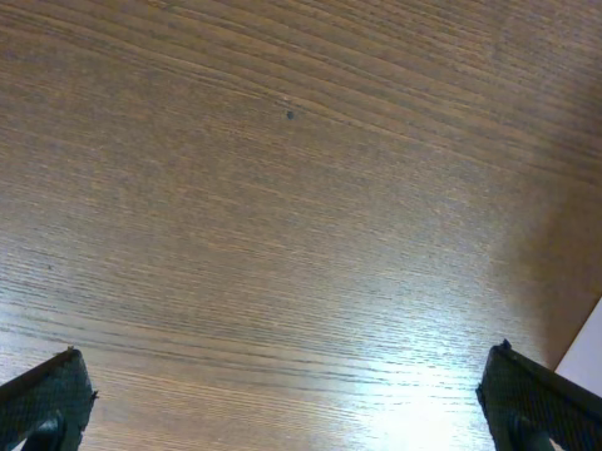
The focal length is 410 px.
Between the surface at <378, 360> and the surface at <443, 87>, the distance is 167 mm.
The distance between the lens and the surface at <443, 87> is 211 mm.
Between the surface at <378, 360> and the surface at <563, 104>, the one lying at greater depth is the surface at <378, 360>.
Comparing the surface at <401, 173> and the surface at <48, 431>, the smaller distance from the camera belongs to the surface at <48, 431>.
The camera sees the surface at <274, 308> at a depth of 241 mm.
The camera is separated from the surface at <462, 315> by 257 mm.
